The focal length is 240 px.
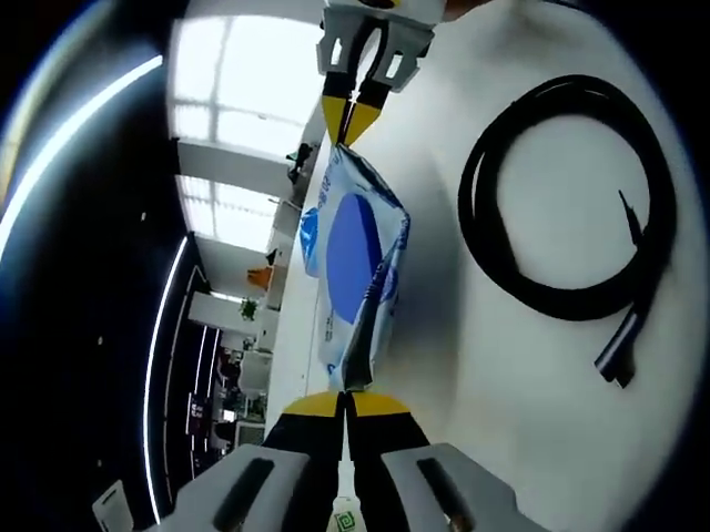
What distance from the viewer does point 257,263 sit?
15.024ft

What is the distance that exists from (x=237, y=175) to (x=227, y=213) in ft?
3.19

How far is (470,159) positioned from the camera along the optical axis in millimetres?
120

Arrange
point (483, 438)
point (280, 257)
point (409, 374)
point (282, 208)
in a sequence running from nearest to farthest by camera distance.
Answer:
1. point (483, 438)
2. point (409, 374)
3. point (282, 208)
4. point (280, 257)

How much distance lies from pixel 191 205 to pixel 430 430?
434.6cm

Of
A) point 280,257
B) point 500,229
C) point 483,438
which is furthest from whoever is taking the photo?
point 280,257

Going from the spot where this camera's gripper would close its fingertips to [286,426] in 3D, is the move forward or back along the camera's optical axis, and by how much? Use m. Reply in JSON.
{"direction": "back", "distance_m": 0.049}

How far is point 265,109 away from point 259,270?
227.4 cm

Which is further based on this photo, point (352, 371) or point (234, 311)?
point (234, 311)

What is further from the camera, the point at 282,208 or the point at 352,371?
the point at 282,208

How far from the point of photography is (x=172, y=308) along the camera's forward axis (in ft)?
11.70

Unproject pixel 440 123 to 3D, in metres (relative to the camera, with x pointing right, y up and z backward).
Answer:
(0.091, 0.158, -0.183)

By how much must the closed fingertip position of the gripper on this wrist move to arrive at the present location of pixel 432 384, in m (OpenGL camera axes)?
(0.055, -0.015, -0.009)

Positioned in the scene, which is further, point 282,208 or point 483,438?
point 282,208

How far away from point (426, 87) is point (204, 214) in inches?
166.23

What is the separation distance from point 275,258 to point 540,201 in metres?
3.36

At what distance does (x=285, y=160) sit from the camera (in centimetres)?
246.9

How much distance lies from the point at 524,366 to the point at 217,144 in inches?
126.07

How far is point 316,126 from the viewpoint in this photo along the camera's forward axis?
200.8 centimetres

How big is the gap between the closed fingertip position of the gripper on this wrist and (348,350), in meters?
0.01

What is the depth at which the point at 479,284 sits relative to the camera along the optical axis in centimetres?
11.9

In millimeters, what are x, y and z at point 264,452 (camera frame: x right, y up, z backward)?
(-26, -52, -54)

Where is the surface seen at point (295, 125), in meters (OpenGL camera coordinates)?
(-0.577, 1.651, -2.043)

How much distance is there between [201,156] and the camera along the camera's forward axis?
2.27 metres

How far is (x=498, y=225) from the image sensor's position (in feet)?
0.36

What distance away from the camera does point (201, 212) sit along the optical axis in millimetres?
3336

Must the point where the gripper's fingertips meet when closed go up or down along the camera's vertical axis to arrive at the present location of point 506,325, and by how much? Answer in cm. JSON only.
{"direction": "up", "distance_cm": 2.9}
